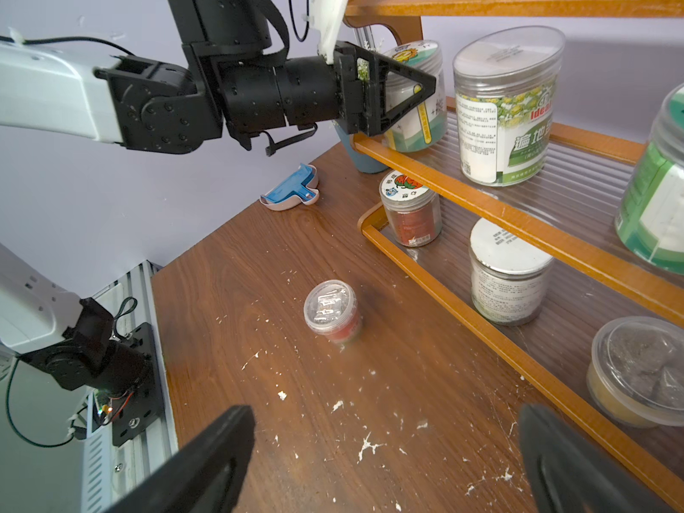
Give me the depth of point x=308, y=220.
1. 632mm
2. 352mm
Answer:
1
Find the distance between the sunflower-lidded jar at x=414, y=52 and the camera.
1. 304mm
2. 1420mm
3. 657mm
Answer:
1
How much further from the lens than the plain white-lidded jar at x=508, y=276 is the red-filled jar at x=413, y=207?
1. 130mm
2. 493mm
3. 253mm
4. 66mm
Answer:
1
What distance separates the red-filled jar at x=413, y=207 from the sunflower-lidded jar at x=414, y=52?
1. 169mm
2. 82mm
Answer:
1
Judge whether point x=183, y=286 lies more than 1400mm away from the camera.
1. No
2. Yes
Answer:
1
